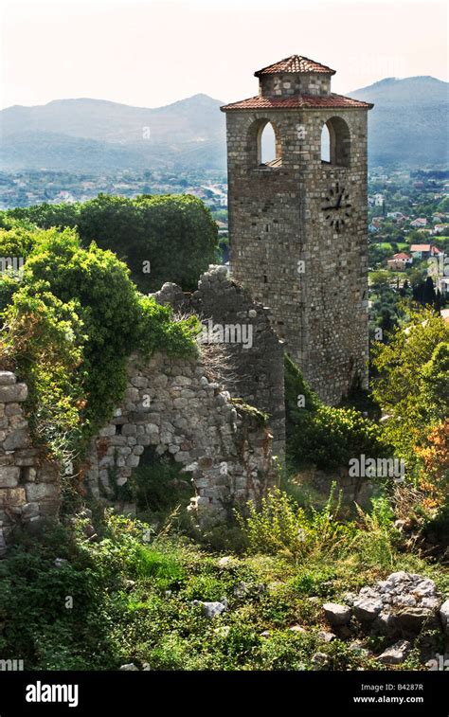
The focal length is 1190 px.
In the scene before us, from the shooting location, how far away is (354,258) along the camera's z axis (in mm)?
32594

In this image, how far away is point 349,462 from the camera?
22203 mm

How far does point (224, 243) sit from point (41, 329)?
55581 millimetres

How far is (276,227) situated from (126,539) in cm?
2132

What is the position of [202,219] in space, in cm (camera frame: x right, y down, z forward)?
(-61, -383, 3269)

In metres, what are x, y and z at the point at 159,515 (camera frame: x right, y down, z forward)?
(-0.65, 1.57, 11.88)

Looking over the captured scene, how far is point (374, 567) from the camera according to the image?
404 inches

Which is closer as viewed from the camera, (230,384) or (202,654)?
(202,654)

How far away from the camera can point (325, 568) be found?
10156mm

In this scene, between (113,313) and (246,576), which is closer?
(246,576)

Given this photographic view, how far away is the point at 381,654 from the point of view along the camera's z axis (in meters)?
8.95

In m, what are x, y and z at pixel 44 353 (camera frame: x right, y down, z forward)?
(-1.51, -0.04, 10.02)

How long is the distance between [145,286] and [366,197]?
697cm

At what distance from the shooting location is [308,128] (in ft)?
97.9

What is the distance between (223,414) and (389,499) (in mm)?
2139

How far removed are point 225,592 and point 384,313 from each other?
41.5 metres

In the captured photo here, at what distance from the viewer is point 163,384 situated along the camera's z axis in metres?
12.3

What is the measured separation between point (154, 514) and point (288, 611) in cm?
281

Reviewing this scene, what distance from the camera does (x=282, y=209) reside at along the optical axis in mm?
30531

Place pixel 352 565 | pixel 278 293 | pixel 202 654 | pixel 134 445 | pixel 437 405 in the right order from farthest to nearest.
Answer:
pixel 278 293 → pixel 437 405 → pixel 134 445 → pixel 352 565 → pixel 202 654

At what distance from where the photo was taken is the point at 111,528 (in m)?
10.3

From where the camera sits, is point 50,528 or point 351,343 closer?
point 50,528

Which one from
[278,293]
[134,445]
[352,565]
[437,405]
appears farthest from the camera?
[278,293]
